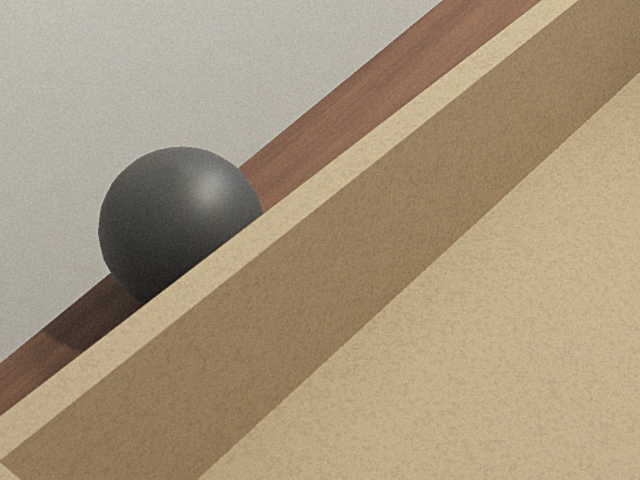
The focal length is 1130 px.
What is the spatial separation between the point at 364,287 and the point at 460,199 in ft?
0.18

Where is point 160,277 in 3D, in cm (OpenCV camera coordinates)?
(-5.2, 1.2, 36.4)

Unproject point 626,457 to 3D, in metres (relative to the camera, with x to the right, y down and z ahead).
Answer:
(0.095, 0.067, 0.350)

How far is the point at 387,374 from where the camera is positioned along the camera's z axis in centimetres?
37.4

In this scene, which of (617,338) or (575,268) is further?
(575,268)

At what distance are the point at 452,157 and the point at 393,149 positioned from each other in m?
0.04

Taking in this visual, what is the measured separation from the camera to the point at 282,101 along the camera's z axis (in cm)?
105.4

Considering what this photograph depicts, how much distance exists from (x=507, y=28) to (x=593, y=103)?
92mm

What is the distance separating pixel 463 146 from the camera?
0.39 metres

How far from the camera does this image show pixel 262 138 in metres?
1.05

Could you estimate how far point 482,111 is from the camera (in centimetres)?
38.6

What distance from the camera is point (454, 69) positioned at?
0.38 m

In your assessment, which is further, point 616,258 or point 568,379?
point 616,258

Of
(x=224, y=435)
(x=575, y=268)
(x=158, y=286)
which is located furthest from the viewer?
(x=575, y=268)

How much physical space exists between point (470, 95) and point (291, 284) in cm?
9.3

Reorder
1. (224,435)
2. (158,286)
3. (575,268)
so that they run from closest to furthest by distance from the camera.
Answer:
1. (224,435)
2. (158,286)
3. (575,268)

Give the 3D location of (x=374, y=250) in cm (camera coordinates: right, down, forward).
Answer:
(1.8, 0.3, 36.9)

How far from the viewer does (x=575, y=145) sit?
462 mm

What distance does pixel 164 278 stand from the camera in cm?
36.4

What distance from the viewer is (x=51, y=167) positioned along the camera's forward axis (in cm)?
82.1

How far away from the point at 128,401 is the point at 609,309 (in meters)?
0.18

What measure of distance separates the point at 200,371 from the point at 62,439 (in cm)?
5.0

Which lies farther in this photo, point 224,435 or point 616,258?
point 616,258
